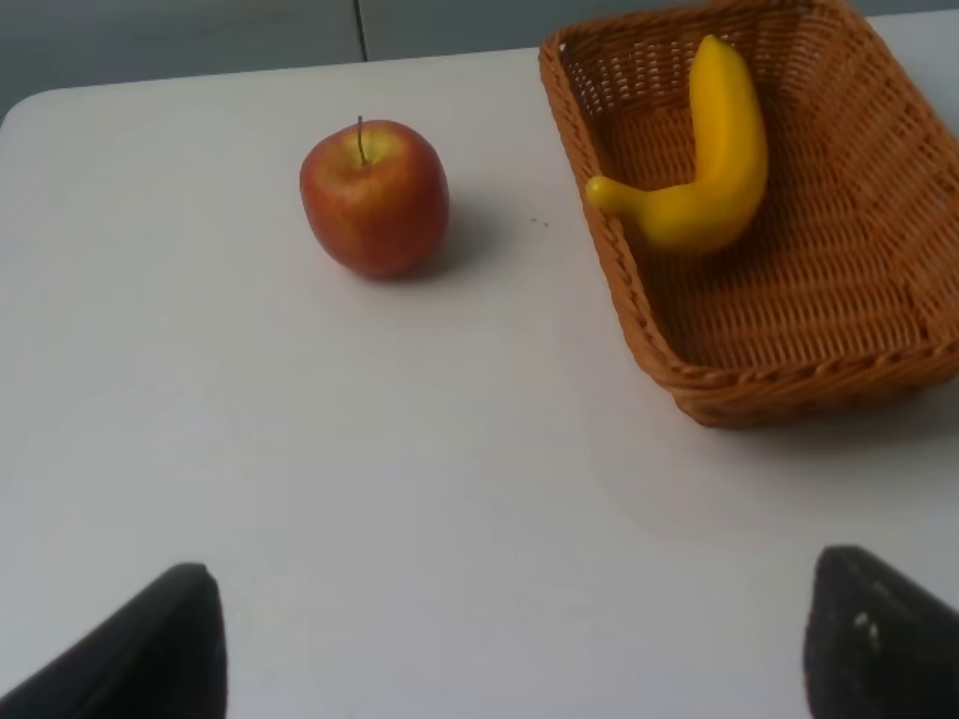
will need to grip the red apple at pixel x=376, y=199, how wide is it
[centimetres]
I'd put it at 7.7 cm.
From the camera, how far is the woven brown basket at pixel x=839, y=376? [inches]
14.9 in from the camera.
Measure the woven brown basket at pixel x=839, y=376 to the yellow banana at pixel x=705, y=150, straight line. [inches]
Best guess: 6.8 in.
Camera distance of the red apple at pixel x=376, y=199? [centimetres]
Around 46.2 cm.
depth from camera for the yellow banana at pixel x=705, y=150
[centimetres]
It's 49.9 cm away.
